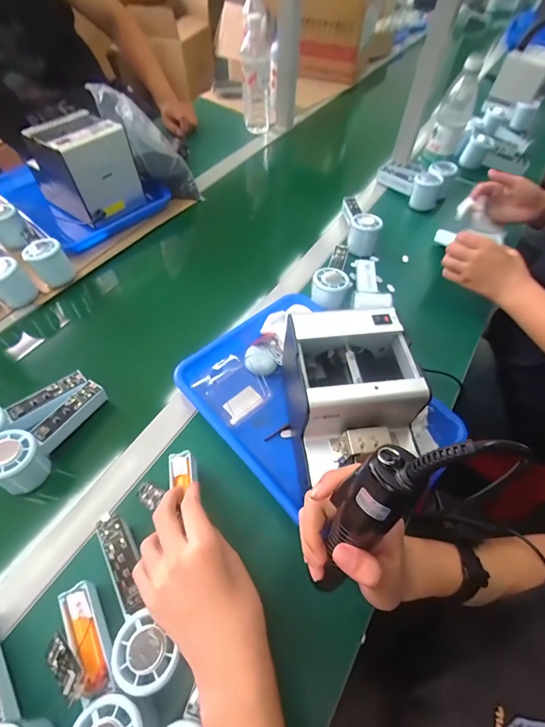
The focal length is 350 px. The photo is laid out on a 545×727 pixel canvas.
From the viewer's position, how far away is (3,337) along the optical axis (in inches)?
24.22

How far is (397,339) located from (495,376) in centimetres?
34.0

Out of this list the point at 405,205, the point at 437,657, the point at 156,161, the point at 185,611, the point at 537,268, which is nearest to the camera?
the point at 185,611

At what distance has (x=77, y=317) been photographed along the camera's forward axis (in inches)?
26.24

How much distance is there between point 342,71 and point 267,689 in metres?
1.554

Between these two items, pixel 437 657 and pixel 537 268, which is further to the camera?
pixel 537 268

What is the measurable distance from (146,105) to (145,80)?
132 mm

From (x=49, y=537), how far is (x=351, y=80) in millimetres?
1566

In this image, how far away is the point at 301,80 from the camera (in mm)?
1259

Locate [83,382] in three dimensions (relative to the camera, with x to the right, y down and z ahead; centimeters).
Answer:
(-25.5, 2.6, 46.8)

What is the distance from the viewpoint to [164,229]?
0.773m

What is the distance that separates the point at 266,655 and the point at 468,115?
1.017 m

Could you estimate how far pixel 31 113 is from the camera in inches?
36.36

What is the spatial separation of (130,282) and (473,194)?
2.474 ft

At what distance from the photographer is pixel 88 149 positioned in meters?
0.585

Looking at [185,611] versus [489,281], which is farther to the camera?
[489,281]

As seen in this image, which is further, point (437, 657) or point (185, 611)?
point (437, 657)

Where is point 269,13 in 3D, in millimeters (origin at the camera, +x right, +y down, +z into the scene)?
(-9, -1082, 1074)

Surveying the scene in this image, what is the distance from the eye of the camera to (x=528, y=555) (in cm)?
36.3

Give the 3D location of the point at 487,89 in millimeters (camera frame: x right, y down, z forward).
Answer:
(959, -1217, 1542)

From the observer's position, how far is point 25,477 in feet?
1.348

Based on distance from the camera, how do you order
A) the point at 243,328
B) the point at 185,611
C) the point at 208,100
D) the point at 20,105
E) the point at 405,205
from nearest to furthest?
the point at 185,611 < the point at 243,328 < the point at 405,205 < the point at 20,105 < the point at 208,100

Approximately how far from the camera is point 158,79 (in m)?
0.955
